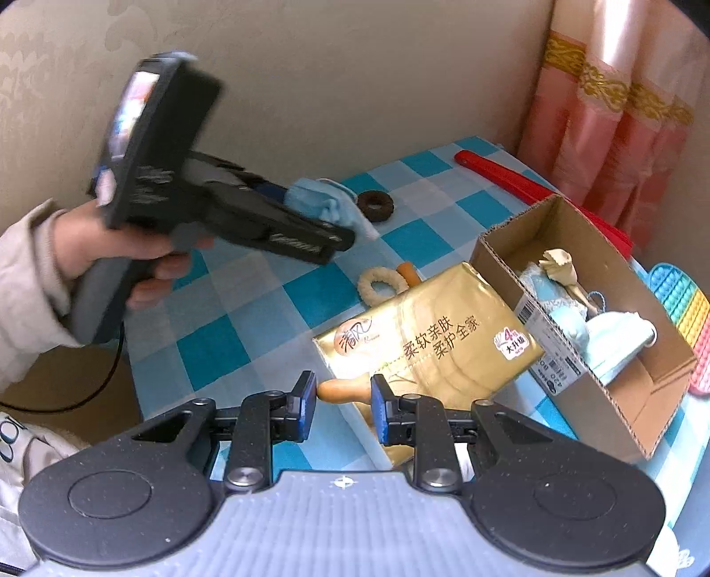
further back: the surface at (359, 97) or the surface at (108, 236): surface at (359, 97)
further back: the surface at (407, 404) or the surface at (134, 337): surface at (134, 337)
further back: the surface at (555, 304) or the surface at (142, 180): surface at (555, 304)
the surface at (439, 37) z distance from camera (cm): 29
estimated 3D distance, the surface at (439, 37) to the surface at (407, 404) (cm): 42
